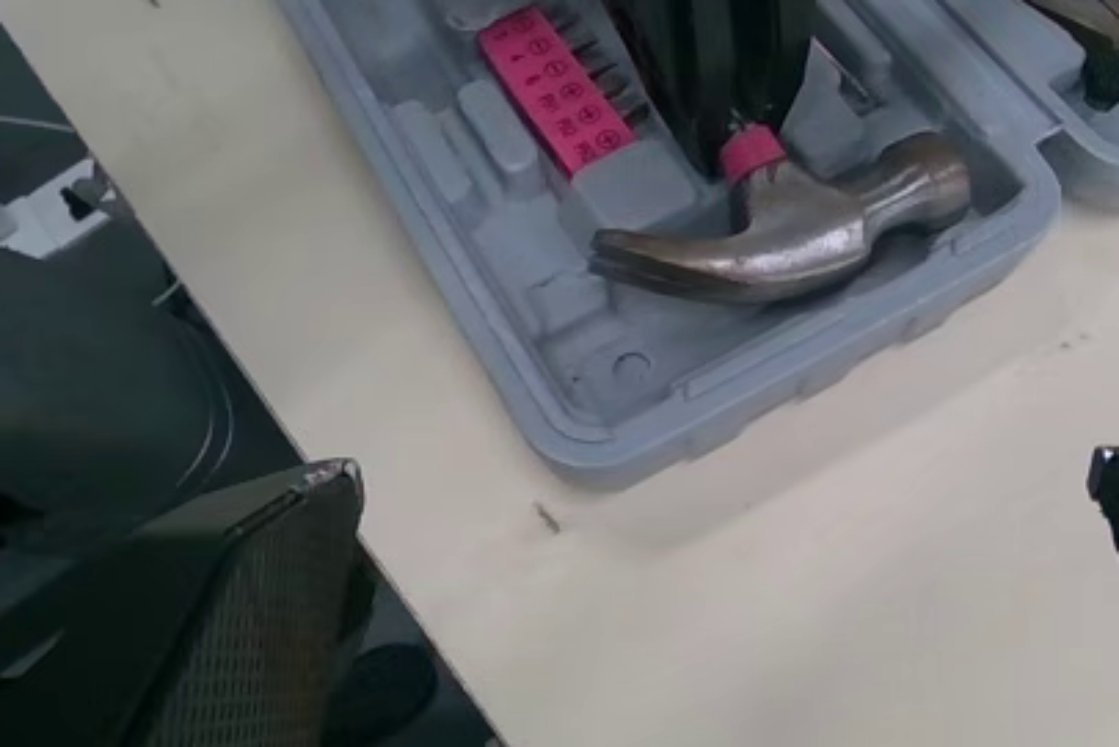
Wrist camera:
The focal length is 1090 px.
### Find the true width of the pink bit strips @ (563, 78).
18 mm.

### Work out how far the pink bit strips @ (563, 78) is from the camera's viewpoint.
244 mm.

